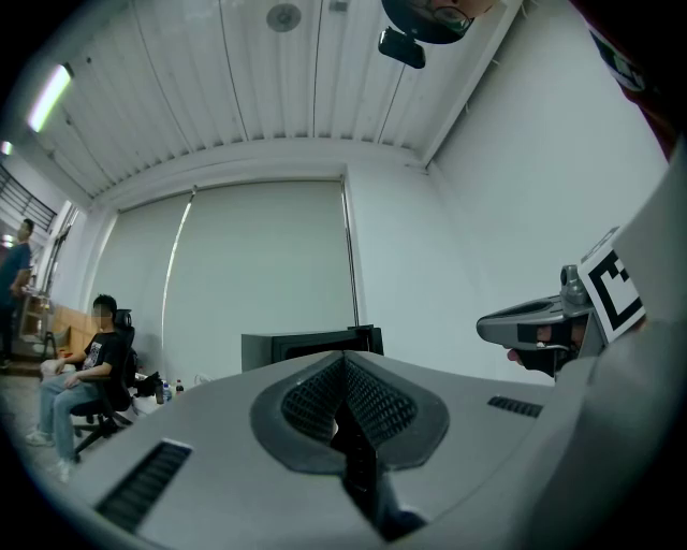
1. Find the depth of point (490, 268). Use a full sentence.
In camera coordinates, point (490, 268) has a depth of 121.3 centimetres.
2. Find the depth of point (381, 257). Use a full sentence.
In camera coordinates, point (381, 257) has a depth of 135.5 centimetres.
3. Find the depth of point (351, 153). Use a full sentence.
In camera coordinates, point (351, 153) has a depth of 163.6 centimetres.
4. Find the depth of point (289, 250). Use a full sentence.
In camera coordinates, point (289, 250) has a depth of 145.4 centimetres.
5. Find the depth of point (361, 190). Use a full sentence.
In camera coordinates, point (361, 190) has a depth of 154.9 centimetres.
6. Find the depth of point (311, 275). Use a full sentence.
In camera coordinates, point (311, 275) has a depth of 142.0 centimetres.
